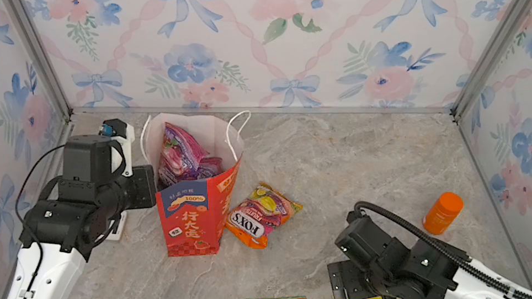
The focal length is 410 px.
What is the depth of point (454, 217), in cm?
92.7
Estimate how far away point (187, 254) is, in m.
0.93
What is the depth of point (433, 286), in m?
0.52
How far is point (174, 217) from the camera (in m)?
0.81
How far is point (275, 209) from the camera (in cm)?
97.0
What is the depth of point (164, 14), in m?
1.03
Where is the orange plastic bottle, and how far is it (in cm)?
(439, 218), 92.8 cm
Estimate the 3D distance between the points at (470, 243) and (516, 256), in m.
0.13
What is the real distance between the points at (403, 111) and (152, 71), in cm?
75.7
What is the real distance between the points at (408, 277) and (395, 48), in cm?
74.9
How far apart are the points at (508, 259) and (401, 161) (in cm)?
33.1
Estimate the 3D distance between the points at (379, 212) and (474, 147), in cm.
78.8
